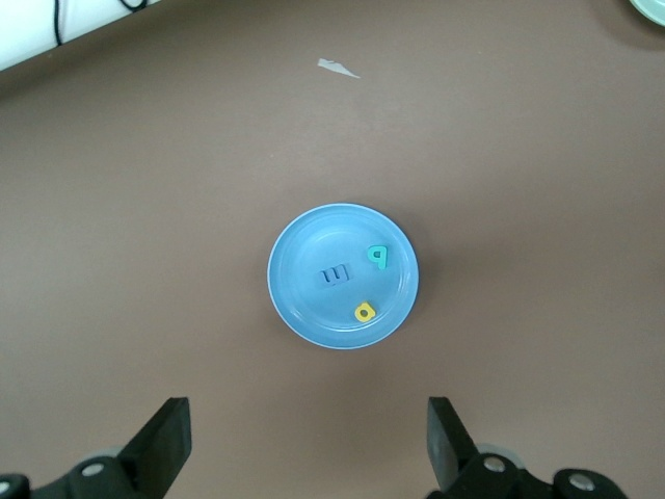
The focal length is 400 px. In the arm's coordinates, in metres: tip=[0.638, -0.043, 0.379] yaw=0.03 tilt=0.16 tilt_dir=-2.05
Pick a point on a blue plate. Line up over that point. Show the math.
Blue plate: pixel (343, 265)
Going straight down, the gripper lands at: (350, 235)
Error right in the image: about -0.009 m
Error up in the image: about -0.041 m
Image right, in the arm's axes = (cos(yaw), sin(yaw)) = (cos(0.03), sin(0.03)) = (1.000, 0.030)
Image up, in the arm's axes = (-sin(yaw), cos(yaw)) = (-0.030, 1.000)
Move = error right * image right + error up * image up = -0.009 * (1.000, 0.030) + (-0.041) * (-0.030, 1.000) = (-0.008, -0.041) m
Goal = tip + move = (0.638, -0.043) + (-0.008, -0.041) = (0.630, -0.084) m
Distance to move = sqrt((-0.008)^2 + (-0.041)^2) = 0.042 m
Lined up before moving (within 0.02 m)? 0.042 >= 0.02, so no
